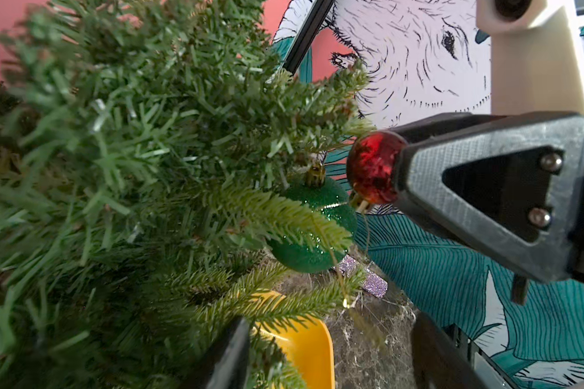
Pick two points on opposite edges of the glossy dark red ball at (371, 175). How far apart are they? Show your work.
Real size ≈ 2.6 cm
Edges: (367, 200), (380, 130)
Apparent size = √((380 - 367)² + (200 - 130)²) = 71 px
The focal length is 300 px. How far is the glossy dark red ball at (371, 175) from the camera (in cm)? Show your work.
Distance from the camera = focal length × real size / apparent size = 300 × 2.6 / 71 = 11.0 cm
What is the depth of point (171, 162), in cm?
12.8
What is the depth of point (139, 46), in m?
0.09
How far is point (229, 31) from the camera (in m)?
0.13
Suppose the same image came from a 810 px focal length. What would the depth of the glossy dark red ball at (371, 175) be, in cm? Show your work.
Distance from the camera = focal length × real size / apparent size = 810 × 2.6 / 71 = 29.7 cm
